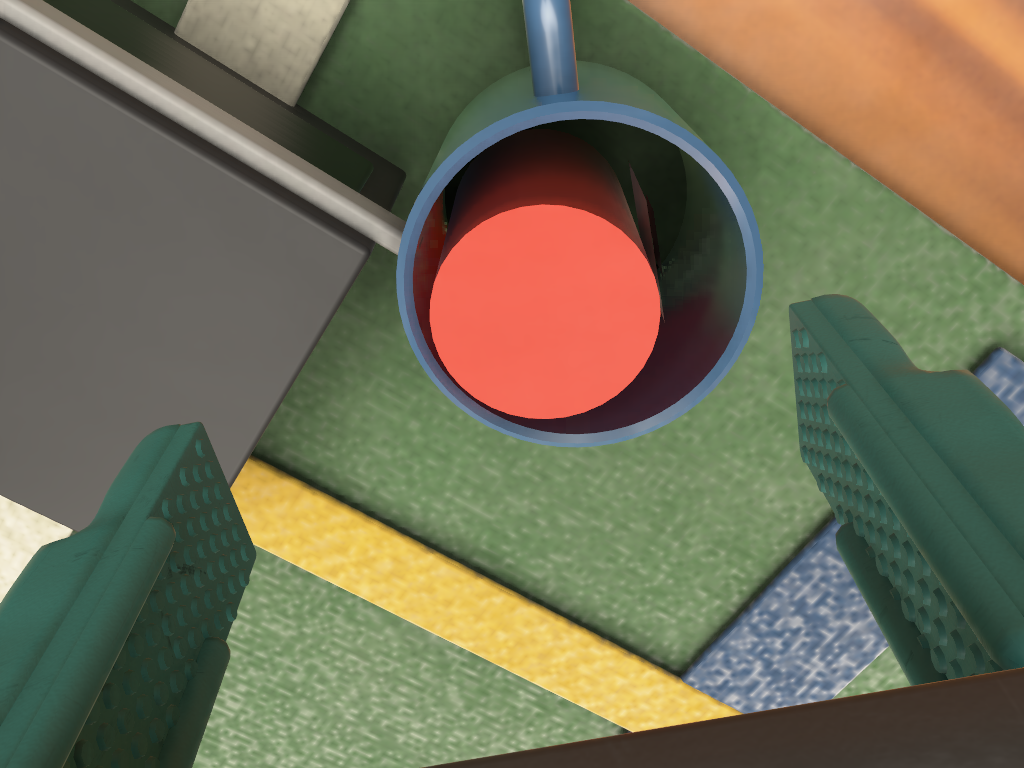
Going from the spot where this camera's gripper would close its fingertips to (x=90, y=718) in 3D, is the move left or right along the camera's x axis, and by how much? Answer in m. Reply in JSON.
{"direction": "left", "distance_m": 0.046}

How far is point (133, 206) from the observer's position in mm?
223

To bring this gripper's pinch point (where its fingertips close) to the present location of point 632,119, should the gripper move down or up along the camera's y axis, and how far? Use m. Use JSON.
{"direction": "up", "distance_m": 0.068}

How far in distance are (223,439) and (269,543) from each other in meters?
0.115

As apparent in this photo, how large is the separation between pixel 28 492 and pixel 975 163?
0.314m

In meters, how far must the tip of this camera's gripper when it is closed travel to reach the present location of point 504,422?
0.092

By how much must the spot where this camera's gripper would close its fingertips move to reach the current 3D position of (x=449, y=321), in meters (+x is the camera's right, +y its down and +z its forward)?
(-0.014, -0.024, 0.074)

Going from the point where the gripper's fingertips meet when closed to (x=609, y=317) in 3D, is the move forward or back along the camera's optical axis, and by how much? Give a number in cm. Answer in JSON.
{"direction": "forward", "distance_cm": 7.3}

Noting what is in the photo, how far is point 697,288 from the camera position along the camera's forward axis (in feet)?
0.892

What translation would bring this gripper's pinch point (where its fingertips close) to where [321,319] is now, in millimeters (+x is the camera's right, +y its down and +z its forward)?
(-47, -25, 82)

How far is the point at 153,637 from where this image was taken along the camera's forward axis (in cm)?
12.0

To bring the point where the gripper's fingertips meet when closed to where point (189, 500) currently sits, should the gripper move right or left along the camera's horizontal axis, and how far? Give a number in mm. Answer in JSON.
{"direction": "left", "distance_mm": 48}

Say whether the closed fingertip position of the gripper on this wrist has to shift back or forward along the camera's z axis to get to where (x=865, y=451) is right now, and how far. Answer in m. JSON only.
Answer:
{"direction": "back", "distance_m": 0.045}

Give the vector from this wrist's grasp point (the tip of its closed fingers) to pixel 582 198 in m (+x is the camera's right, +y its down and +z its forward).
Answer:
(0.018, -0.053, 0.071)

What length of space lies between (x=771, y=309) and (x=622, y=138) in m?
0.079

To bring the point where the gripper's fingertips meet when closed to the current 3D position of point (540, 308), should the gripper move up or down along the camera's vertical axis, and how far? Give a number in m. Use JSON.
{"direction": "up", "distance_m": 0.027}

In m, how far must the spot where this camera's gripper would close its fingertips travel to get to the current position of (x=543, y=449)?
0.192

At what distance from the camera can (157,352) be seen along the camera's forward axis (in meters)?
0.240

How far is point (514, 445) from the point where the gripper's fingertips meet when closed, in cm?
19.1

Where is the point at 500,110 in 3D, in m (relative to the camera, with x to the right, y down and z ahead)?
(-0.003, -0.066, 0.225)
